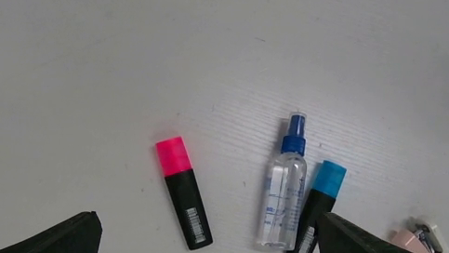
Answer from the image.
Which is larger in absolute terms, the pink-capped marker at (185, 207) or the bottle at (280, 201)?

The bottle is bigger.

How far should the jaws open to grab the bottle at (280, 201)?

It's about 1.5 inches across.

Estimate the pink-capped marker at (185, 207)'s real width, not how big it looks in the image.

Approximately 1.1 inches.

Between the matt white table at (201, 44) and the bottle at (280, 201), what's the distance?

Around 6.8 inches, point to point.

